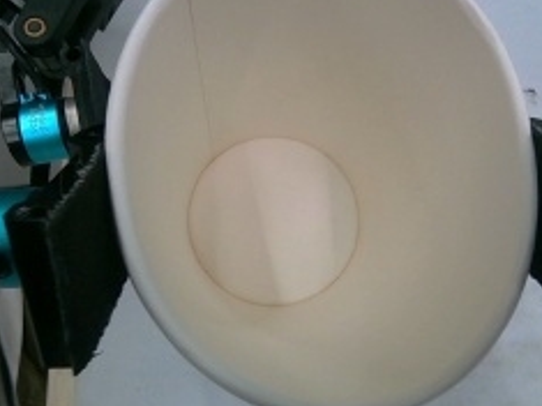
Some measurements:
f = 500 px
depth to point column 326, row 162: 0.140 metres
d(point column 151, row 21, point column 404, row 349): 0.073 metres
nearer of point column 305, row 181 and point column 404, row 349: point column 404, row 349
camera-to-point column 455, row 206 distance: 0.101 metres
point column 151, row 21 depth estimate: 0.083 metres
closest between point column 56, row 3 and point column 503, row 130: point column 503, row 130
